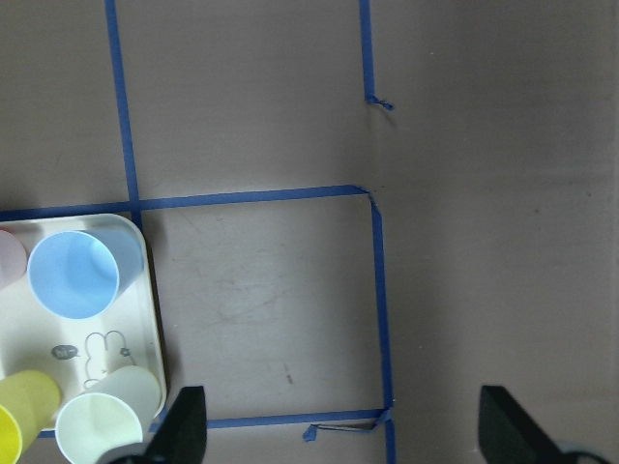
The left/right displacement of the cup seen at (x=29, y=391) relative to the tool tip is 0.287 metres to the left.
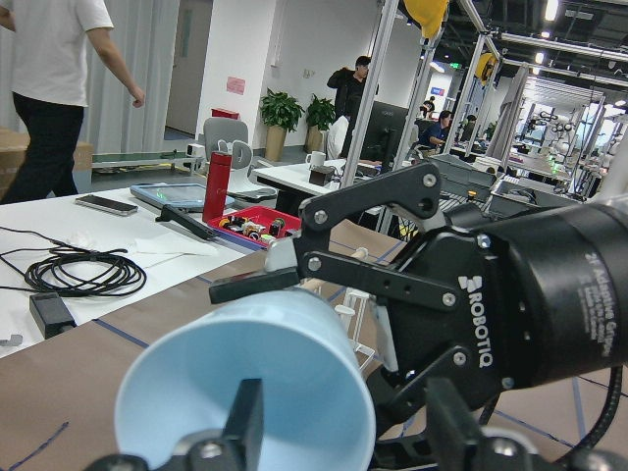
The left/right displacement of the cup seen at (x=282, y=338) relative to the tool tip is 0.027 metres to the left.
